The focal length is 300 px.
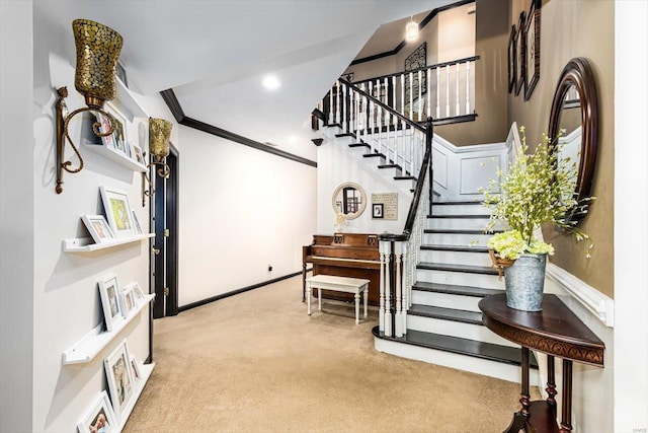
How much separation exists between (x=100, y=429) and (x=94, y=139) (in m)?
1.48

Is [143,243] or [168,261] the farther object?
[168,261]

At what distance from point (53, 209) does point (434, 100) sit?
5506 mm

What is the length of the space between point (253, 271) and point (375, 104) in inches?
133

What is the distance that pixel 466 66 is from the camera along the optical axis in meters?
4.71

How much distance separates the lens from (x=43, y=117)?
1.20 m

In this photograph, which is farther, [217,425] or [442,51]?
[442,51]

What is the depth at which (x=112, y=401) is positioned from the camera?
171 centimetres

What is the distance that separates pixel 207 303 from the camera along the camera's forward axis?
420cm

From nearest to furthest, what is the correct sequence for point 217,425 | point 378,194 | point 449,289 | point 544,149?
point 544,149, point 217,425, point 449,289, point 378,194

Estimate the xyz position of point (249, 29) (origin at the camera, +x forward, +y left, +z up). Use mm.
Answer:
(1730, 424, 1061)

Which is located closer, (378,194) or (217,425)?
(217,425)

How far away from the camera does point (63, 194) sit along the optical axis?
135 cm

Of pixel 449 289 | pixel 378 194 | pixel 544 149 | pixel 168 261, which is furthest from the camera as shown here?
pixel 378 194

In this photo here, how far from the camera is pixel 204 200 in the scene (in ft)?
13.9

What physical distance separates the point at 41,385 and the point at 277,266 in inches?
184

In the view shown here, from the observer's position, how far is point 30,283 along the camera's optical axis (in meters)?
1.11

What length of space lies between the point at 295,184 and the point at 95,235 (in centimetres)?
501

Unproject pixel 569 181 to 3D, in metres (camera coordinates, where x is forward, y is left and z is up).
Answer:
(1.44, -1.16, 0.17)

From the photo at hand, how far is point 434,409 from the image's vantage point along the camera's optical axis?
1.92m

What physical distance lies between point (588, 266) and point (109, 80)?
221 centimetres

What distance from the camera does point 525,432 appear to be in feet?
4.93

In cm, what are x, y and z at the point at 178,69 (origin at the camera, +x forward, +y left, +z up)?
(209, 100, 101)
